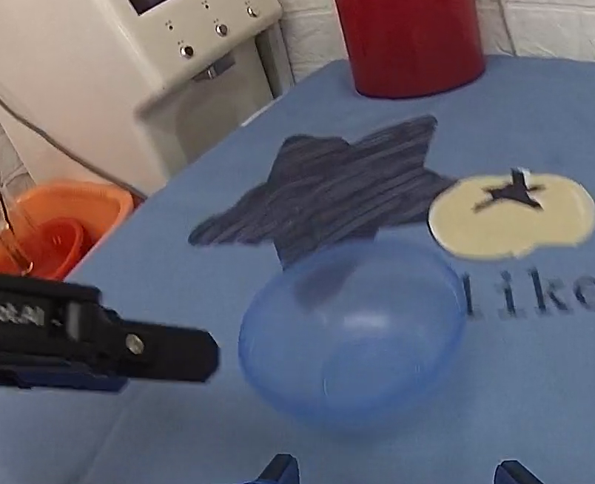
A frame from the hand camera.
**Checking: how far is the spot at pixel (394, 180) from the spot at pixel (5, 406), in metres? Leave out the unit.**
0.321

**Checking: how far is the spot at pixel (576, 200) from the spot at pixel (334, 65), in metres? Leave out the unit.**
0.402

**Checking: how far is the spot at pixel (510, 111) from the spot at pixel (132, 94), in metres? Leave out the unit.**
0.383

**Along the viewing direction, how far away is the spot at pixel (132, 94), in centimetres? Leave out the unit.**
56.8

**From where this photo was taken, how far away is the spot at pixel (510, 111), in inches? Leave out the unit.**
17.2

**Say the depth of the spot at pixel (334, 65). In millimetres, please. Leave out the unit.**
649

